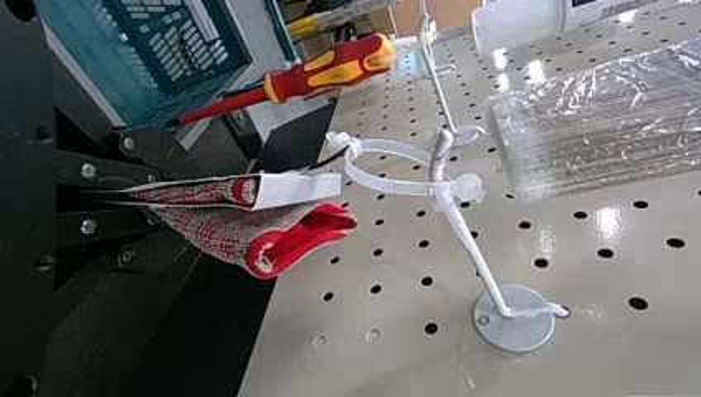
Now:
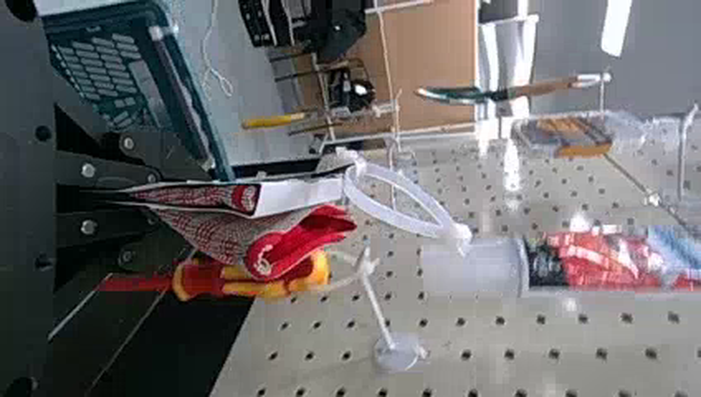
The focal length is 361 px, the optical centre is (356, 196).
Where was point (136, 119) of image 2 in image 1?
[183, 34]
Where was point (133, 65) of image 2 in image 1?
out of view
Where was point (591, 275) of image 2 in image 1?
out of view
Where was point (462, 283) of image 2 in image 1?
[511, 28]
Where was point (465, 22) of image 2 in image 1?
out of view
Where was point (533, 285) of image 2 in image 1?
[575, 2]
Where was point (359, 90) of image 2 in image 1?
hidden
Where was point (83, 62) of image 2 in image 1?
out of view
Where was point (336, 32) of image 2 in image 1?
out of view
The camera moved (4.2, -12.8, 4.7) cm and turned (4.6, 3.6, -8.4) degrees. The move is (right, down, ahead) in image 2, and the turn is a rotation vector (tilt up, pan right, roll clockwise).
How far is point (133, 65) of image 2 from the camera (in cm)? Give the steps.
In image 1: out of view, so can't triangulate
Estimated depth ≈ 42.9 cm
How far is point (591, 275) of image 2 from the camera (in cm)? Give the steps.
In image 1: out of view, so can't triangulate
Estimated depth ≈ 18.3 cm
